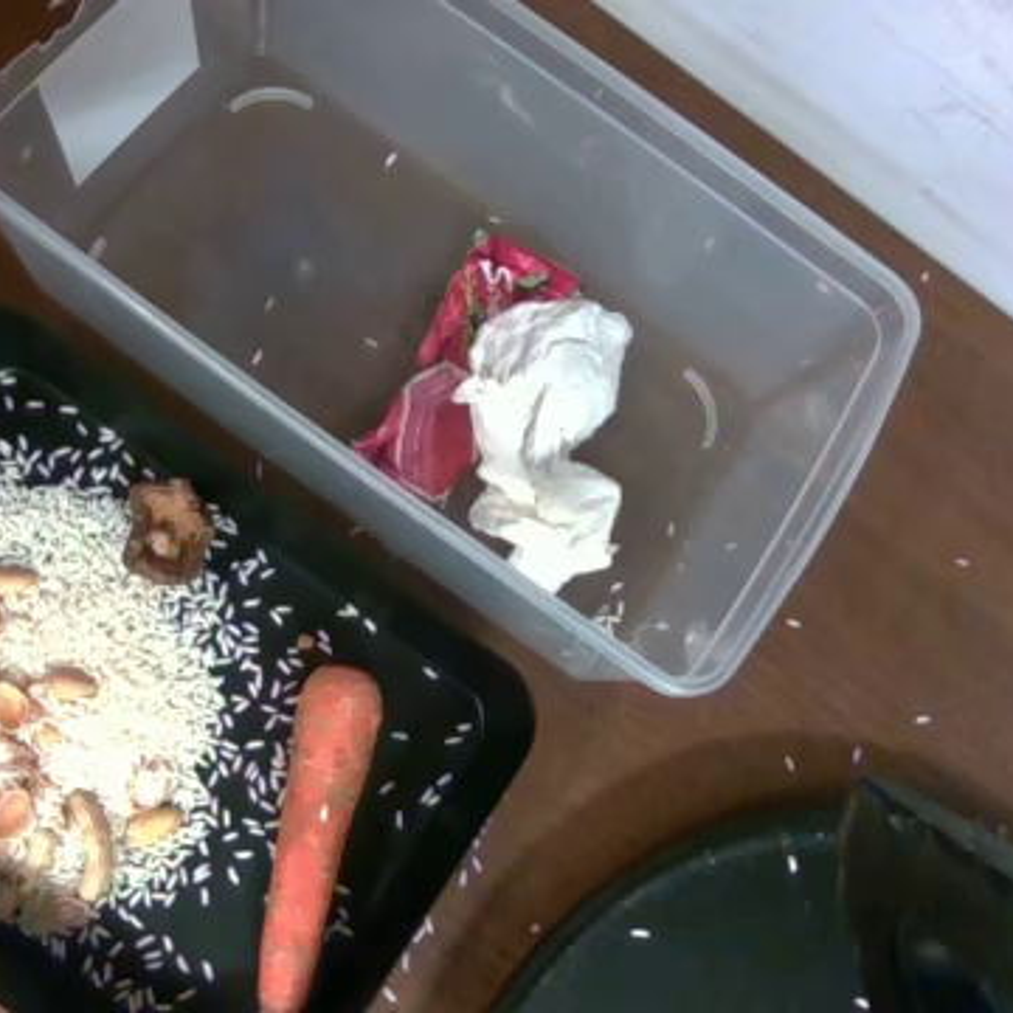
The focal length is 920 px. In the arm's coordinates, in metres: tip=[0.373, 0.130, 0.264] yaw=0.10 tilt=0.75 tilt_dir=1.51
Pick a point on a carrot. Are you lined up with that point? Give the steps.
Carrot: at (319, 828)
Where the gripper would land if it went straight down: (294, 788)
Offset right in the image ≈ 0.010 m
Offset up in the image ≈ -0.013 m
Image right, in the arm's axes = (cos(yaw), sin(yaw)) = (cos(0.10), sin(0.10)) = (0.995, 0.100)
Image up, in the arm's axes = (-sin(yaw), cos(yaw)) = (-0.100, 0.995)
Move = offset right × image right + offset up × image up = 0.010 × (0.995, 0.100) + (-0.013) × (-0.100, 0.995) = (0.011, -0.012) m
Target = tip + move = (0.373, 0.130) + (0.011, -0.012) = (0.384, 0.118) m
Length of the move = √(0.011² + (-0.012)²) = 0.016 m
Lined up (within 0.02 m)? 0.016 < 0.02, so yes
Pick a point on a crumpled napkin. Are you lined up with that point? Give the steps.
Crumpled napkin: at (547, 423)
Where the gripper would land if it went straight down: (294, 788)
Offset right in the image ≈ 0.100 m
Offset up in the image ≈ 0.149 m
Image right, in the arm's axes = (cos(yaw), sin(yaw)) = (cos(0.10), sin(0.10)) = (0.995, 0.100)
Image up, in the arm's axes = (-sin(yaw), cos(yaw)) = (-0.100, 0.995)
Move = offset right × image right + offset up × image up = 0.100 × (0.995, 0.100) + 0.149 × (-0.100, 0.995) = (0.085, 0.158) m
Target = tip + move = (0.373, 0.130) + (0.085, 0.158) = (0.458, 0.288) m
Length of the move = √(0.085² + 0.158²) = 0.179 m
Lined up (within 0.02 m)? 0.179 ≥ 0.02, so no
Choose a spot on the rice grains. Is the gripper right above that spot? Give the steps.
Rice grains: at (37, 648)
Where the gripper would land if it went straight down: (294, 788)
Offset right in the image ≈ -0.098 m
Offset up in the image ≈ 0.050 m
Image right, in the arm's axes = (cos(yaw), sin(yaw)) = (cos(0.10), sin(0.10)) = (0.995, 0.100)
Image up, in the arm's axes = (-sin(yaw), cos(yaw)) = (-0.100, 0.995)
Move = offset right × image right + offset up × image up = -0.098 × (0.995, 0.100) + 0.050 × (-0.100, 0.995) = (-0.103, 0.040) m
Target = tip + move = (0.373, 0.130) + (-0.103, 0.040) = (0.270, 0.170) m
Length of the move = √((-0.103)² + 0.040²) = 0.110 m
Lined up (within 0.02 m)? 0.110 ≥ 0.02, so no
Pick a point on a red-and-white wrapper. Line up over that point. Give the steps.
Red-and-white wrapper: at (457, 370)
Where the gripper would land if it went straight down: (294, 788)
Offset right in the image ≈ 0.062 m
Offset up in the image ≈ 0.172 m
Image right, in the arm's axes = (cos(yaw), sin(yaw)) = (cos(0.10), sin(0.10)) = (0.995, 0.100)
Image up, in the arm's axes = (-sin(yaw), cos(yaw)) = (-0.100, 0.995)
Move = offset right × image right + offset up × image up = 0.062 × (0.995, 0.100) + 0.172 × (-0.100, 0.995) = (0.044, 0.177) m
Target = tip + move = (0.373, 0.130) + (0.044, 0.177) = (0.417, 0.307) m
Length of the move = √(0.044² + 0.177²) = 0.182 m
Lined up already (within 0.02 m)? 0.182 ≥ 0.02, so no
